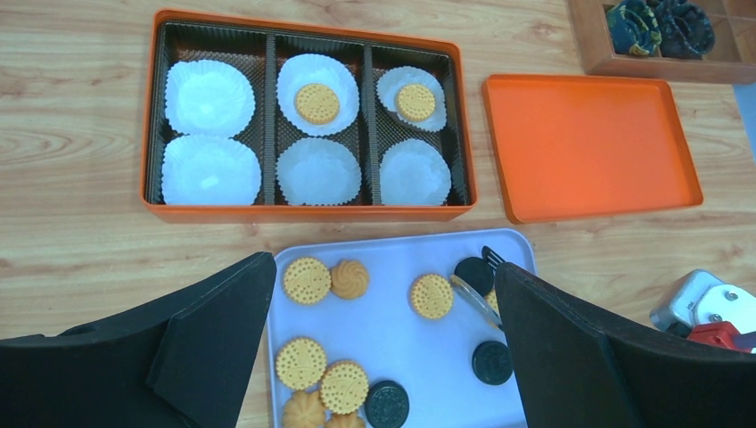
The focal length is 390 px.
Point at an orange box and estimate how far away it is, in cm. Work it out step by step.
Pixel: (308, 212)
Endpoints: (145, 113), (469, 136)
Size in the image = √((469 − 145)² + (136 − 113)²) = 325 px
Actual size ≈ 32.4 cm
Depth = focal length × actual size ÷ size in the image = 390 × 32.4 ÷ 325 = 38.9 cm
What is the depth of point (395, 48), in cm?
43.6
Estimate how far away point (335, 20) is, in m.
0.474
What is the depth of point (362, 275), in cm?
40.0
